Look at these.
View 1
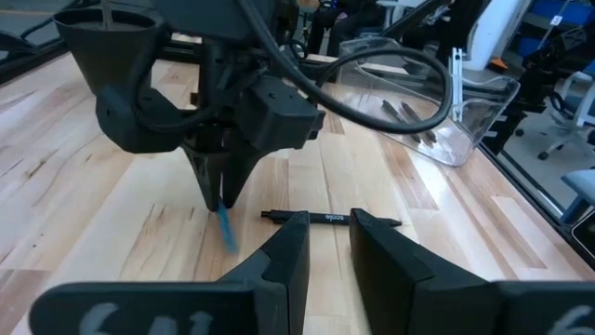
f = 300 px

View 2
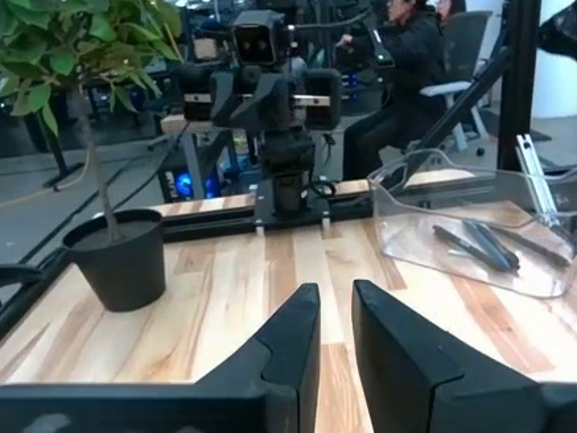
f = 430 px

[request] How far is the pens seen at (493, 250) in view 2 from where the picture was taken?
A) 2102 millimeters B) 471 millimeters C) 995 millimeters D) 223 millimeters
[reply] B
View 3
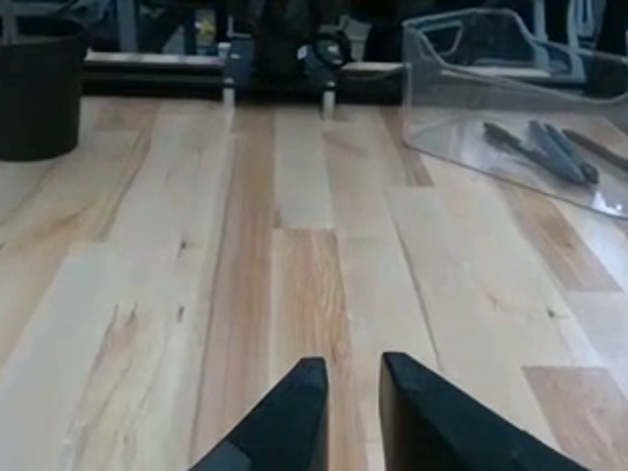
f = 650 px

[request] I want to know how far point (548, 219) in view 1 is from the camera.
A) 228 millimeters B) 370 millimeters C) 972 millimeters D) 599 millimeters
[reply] B
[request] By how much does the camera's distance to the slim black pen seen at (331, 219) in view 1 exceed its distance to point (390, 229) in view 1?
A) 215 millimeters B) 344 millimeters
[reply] A
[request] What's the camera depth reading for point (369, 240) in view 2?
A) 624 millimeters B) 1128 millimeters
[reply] A
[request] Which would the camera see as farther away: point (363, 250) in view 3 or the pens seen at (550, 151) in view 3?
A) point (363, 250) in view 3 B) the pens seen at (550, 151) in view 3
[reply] B
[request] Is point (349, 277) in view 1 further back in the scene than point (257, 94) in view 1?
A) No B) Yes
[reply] B
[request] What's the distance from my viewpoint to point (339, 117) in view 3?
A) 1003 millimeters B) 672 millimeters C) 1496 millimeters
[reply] B
